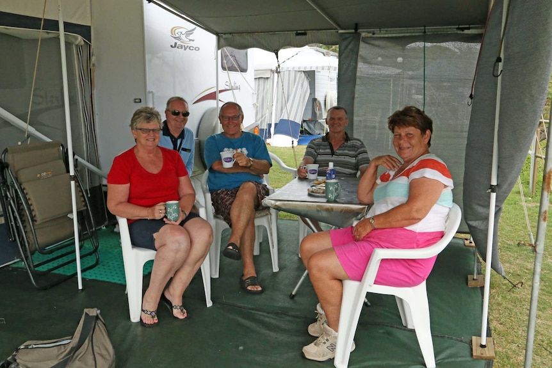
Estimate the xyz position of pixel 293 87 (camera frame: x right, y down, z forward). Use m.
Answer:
(0.46, -2.51, 11.80)

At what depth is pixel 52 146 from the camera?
3252mm

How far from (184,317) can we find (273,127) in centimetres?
926

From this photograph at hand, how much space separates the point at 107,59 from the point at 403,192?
309cm

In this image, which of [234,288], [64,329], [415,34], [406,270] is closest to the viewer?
[406,270]

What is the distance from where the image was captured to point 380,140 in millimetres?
4211

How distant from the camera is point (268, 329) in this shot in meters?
2.47

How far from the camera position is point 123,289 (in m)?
2.98

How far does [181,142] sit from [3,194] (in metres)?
1.26

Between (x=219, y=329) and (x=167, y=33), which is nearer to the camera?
(x=219, y=329)

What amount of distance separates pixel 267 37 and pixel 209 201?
191cm

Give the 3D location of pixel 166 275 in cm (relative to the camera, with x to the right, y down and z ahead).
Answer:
(-60, 51, 252)

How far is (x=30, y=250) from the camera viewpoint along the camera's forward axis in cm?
300

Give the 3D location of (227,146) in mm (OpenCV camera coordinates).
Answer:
(-360, -281, 3391)

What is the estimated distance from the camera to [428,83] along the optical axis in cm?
404

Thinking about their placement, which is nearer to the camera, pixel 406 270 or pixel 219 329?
pixel 406 270

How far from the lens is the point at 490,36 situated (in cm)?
225

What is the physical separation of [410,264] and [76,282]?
2.24 metres

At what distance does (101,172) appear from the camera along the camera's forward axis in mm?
4035

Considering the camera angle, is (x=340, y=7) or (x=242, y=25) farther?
(x=242, y=25)

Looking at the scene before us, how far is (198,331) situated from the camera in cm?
245

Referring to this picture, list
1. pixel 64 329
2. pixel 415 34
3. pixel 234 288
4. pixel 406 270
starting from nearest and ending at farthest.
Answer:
pixel 406 270
pixel 64 329
pixel 234 288
pixel 415 34

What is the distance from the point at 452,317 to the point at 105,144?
3221 millimetres
